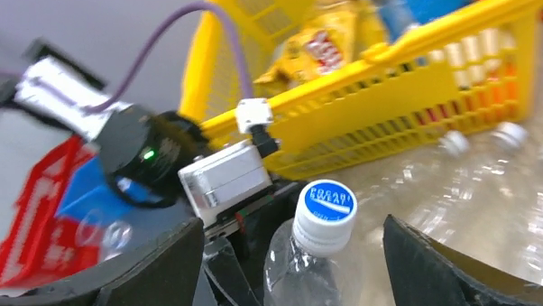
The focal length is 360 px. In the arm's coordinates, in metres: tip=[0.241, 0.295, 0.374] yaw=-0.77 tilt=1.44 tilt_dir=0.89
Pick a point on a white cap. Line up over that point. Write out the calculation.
White cap: at (323, 223)
Where the gripper would land: (331, 245)
Offset right in the picture ~ 0.002 m
Offset up in the picture ~ 0.006 m
Picture right, in the arm's axes = (cos(yaw), sin(yaw)) = (cos(-0.77), sin(-0.77)) = (0.718, -0.696)
Picture up, in the arm's axes = (-sin(yaw), cos(yaw)) = (0.696, 0.718)
Move = offset right * picture right + offset up * picture up = 0.002 * (0.718, -0.696) + 0.006 * (0.696, 0.718) = (0.006, 0.003) m
Target = tip + move = (0.241, 0.295) + (0.006, 0.003) = (0.247, 0.298) m
Length of the move = sqrt(0.006**2 + 0.003**2) = 0.007 m
Lined up already (within 0.02 m)? 0.007 < 0.02, so yes
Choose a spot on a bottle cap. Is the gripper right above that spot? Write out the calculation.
Bottle cap: at (511, 134)
Where the gripper would land: (331, 245)
Offset right in the picture ~ 0.104 m
Offset up in the picture ~ 0.201 m
Picture right, in the arm's axes = (cos(yaw), sin(yaw)) = (cos(-0.77), sin(-0.77)) = (0.718, -0.696)
Picture up, in the arm's axes = (-sin(yaw), cos(yaw)) = (0.696, 0.718)
Move = offset right * picture right + offset up * picture up = 0.104 * (0.718, -0.696) + 0.201 * (0.696, 0.718) = (0.215, 0.072) m
Target = tip + move = (0.241, 0.295) + (0.215, 0.072) = (0.456, 0.367) m
Length of the move = sqrt(0.215**2 + 0.072**2) = 0.227 m
Lined up (within 0.02 m)? 0.227 >= 0.02, so no
